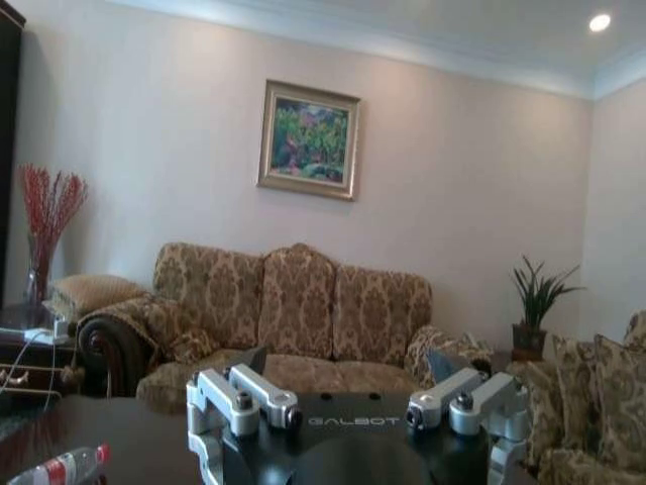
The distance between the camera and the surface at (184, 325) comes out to 6.5 ft.
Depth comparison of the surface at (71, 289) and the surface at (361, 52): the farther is the surface at (361, 52).
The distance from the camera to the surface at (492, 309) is 9.6 ft.
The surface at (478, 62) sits 9.5 ft from the camera.
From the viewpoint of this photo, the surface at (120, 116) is 8.4 ft away.
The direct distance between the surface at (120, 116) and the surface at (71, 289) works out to 3.6 ft.
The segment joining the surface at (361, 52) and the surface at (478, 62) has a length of 3.5 ft.
